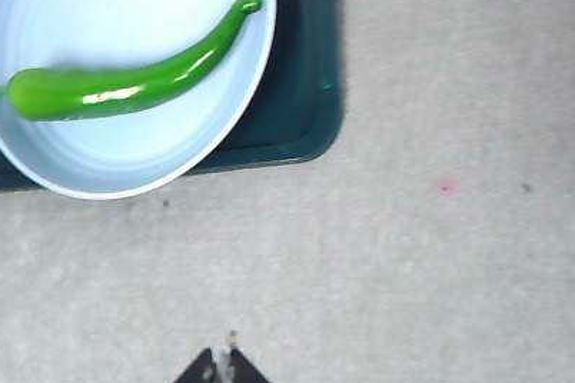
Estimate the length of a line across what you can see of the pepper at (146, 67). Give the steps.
Actual size ≈ 13.8 cm
Endpoints: (16, 112), (235, 38)
Size in pixels = √((235 - 16)² + (112 - 38)²) = 231 px
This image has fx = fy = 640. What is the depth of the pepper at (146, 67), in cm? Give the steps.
Depth = focal length × actual size / size in pixels = 640 × 13.8 / 231 = 38.2 cm
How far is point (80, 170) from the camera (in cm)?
39.4
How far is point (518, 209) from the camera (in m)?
0.319
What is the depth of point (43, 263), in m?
0.418
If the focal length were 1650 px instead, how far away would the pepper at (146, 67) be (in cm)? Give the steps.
Depth = focal length × actual size / size in pixels = 1650 × 13.8 / 231 = 98.6 cm
